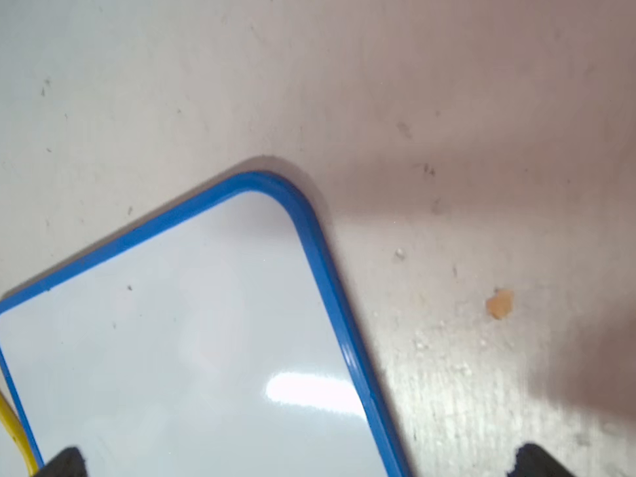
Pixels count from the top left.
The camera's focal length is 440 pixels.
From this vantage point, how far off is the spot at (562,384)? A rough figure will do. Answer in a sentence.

I'd say 114 millimeters.

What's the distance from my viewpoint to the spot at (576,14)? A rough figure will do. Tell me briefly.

95 millimeters from the camera.

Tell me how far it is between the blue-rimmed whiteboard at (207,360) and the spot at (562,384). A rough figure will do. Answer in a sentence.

I'd say 119 millimeters.

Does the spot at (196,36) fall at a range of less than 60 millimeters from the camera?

no

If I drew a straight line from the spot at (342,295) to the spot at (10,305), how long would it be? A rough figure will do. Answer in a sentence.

They're about 195 millimeters apart.

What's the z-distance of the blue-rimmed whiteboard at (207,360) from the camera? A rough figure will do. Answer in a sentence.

It's about 171 millimeters away.

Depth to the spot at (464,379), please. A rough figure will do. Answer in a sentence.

Its depth is about 127 millimeters.

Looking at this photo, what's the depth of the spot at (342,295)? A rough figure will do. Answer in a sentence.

It's roughly 137 millimeters from the lens.

